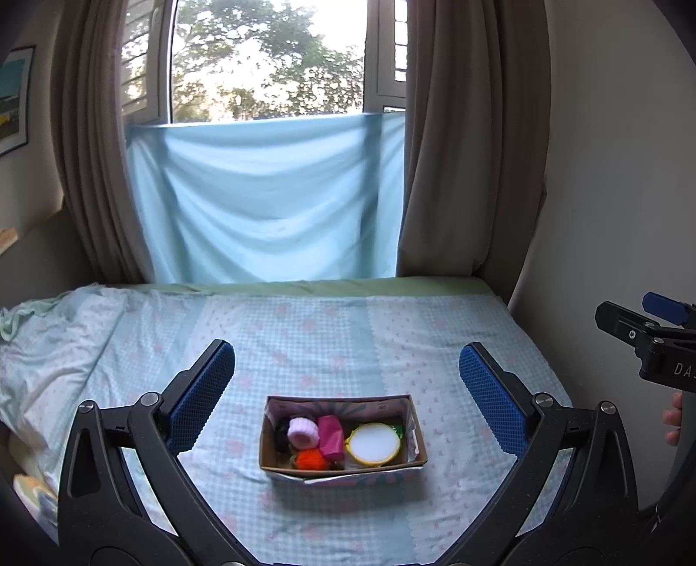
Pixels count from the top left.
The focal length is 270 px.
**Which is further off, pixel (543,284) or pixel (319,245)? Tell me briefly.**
Ranking pixel (543,284) and pixel (319,245) by depth, the farther comes out as pixel (319,245).

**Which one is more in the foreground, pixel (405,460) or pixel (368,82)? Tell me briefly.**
Between pixel (405,460) and pixel (368,82), the one more in the foreground is pixel (405,460).

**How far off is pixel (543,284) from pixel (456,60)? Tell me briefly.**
Pixel (456,60) and pixel (543,284) are 89.8 centimetres apart.

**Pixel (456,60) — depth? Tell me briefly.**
Seen from the camera, pixel (456,60) lies at a depth of 63.3 centimetres.

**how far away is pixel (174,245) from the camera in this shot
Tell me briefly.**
Looking through the camera, pixel (174,245) is about 113.6 centimetres away.

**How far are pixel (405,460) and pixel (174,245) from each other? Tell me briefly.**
From pixel (405,460) to pixel (174,245) it is 131.4 centimetres.

